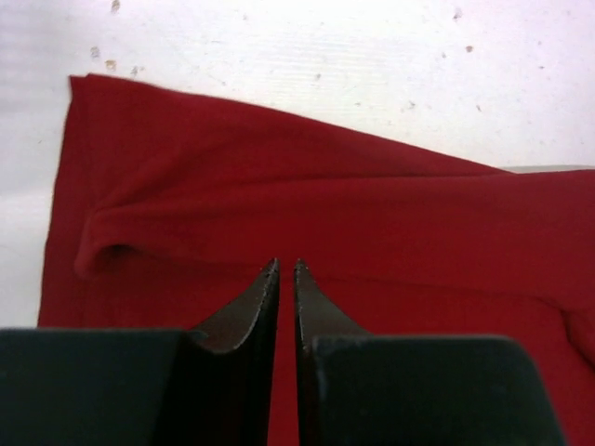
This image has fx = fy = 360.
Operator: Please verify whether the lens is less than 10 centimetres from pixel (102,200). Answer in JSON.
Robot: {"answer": false}
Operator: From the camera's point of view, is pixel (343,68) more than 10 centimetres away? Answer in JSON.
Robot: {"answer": true}
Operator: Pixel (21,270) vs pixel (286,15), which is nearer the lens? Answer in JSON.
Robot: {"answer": "pixel (21,270)"}
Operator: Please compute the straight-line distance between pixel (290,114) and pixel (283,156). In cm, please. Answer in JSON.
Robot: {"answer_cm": 2.9}
